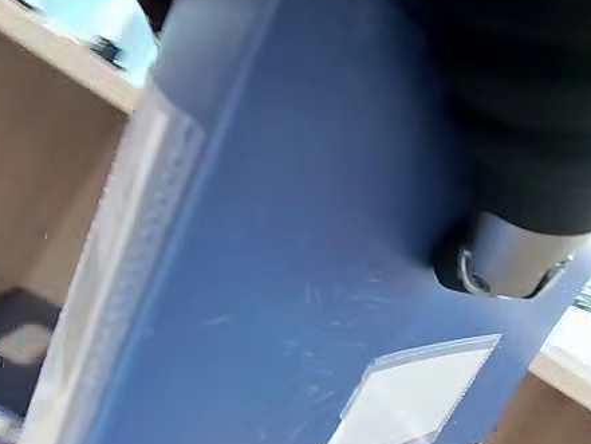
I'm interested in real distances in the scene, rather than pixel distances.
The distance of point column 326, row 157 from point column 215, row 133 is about 2.0cm.
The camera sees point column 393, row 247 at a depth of 9.5cm.
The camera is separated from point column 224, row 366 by 8.6cm.
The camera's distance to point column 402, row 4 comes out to 6.8cm.
